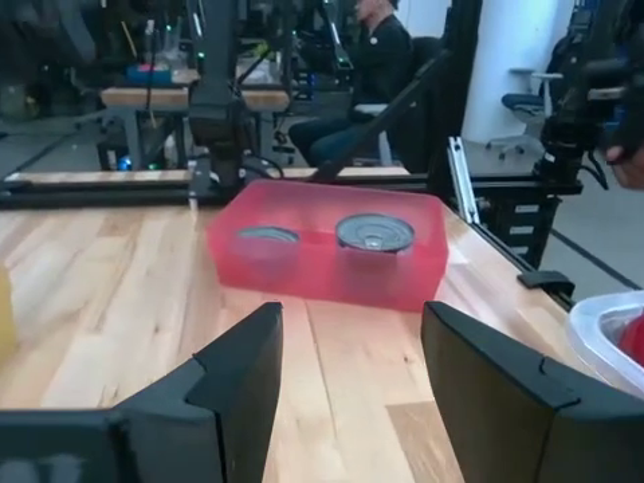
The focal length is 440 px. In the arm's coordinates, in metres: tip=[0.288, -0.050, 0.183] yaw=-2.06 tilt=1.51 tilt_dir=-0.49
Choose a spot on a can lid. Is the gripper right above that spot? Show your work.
Can lid: at (372, 232)
Going straight down, the gripper lands: below the image
Offset right in the image: about 0.047 m
Offset up in the image: about 0.341 m
Image right, in the arm's axes = (cos(yaw), sin(yaw)) = (cos(-2.06), sin(-2.06)) = (-0.470, -0.883)
Image up, in the arm's axes = (-sin(yaw), cos(yaw)) = (0.883, -0.470)
Move = offset right * image right + offset up * image up = 0.047 * (-0.470, -0.883) + 0.341 * (0.883, -0.470) = (0.279, -0.202) m
Target = tip + move = (0.288, -0.050) + (0.279, -0.202) = (0.567, -0.252) m
Length of the move = sqrt(0.279^2 + (-0.202)^2) = 0.344 m
Lined up (within 0.02 m)? 0.344 >= 0.02, so no
